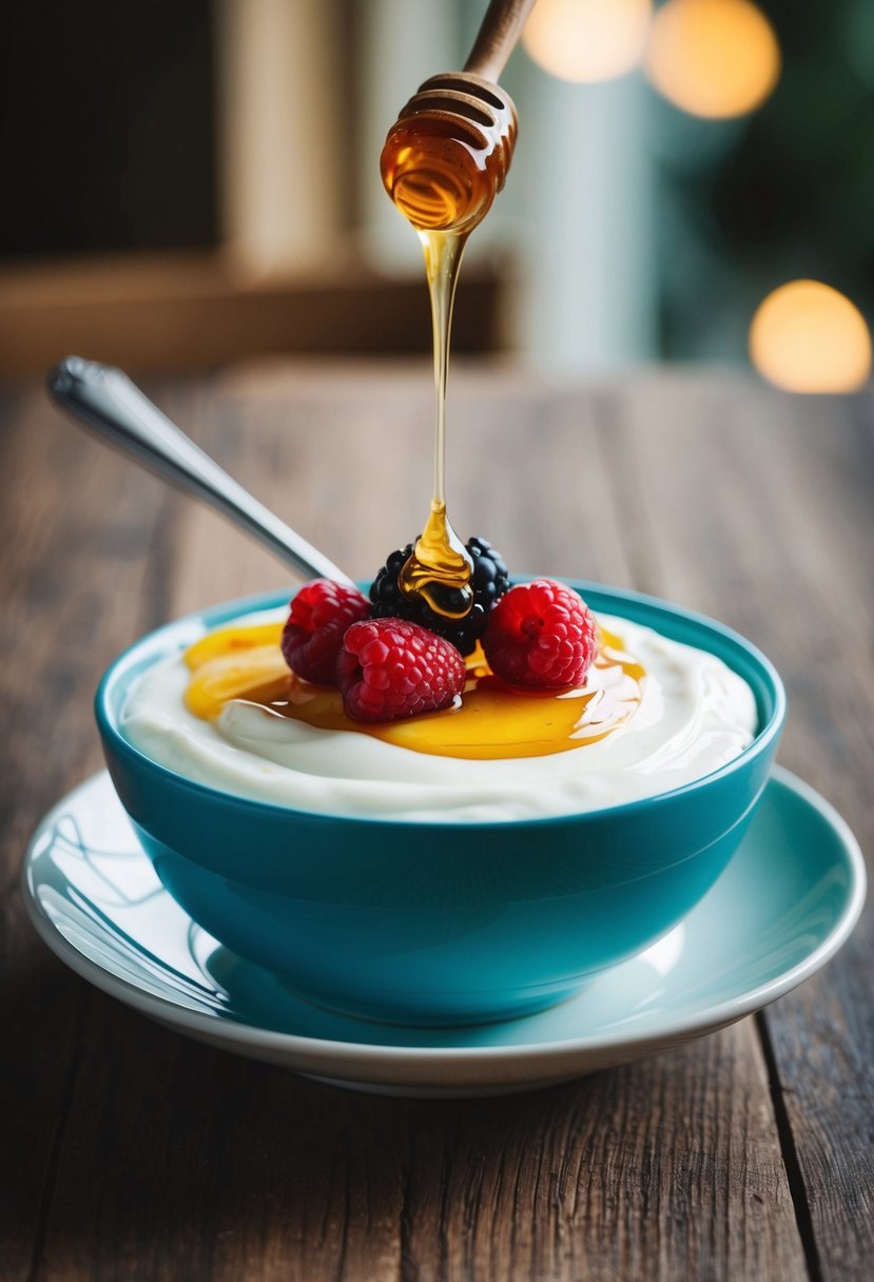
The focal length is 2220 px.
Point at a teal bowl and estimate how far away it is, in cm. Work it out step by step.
Pixel: (440, 874)
Edge pixels: (158, 870), (737, 843)
Apparent size = sqrt((737 - 158)^2 + (870 - 843)^2) = 580 px
Actual size: about 10.4 cm
Distance = focal length * actual size / apparent size = 2220 * 10.4 / 580 = 39.8 cm
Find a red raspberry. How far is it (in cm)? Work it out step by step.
Pixel: (396, 671)
Edge pixels: (337, 668), (465, 674)
Apparent size = sqrt((465 - 337)^2 + (674 - 668)^2) = 128 px
Actual size: about 2.4 cm
Distance = focal length * actual size / apparent size = 2220 * 2.4 / 128 = 41.6 cm
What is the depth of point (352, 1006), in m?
0.417
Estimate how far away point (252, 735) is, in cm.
42.0
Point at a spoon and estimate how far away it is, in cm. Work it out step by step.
Pixel: (176, 457)
Edge pixels: (55, 367), (348, 585)
Apparent size = sqrt((348 - 55)^2 + (585 - 367)^2) = 365 px
Actual size: about 8.4 cm
Distance = focal length * actual size / apparent size = 2220 * 8.4 / 365 = 51.1 cm
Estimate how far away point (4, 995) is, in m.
0.445
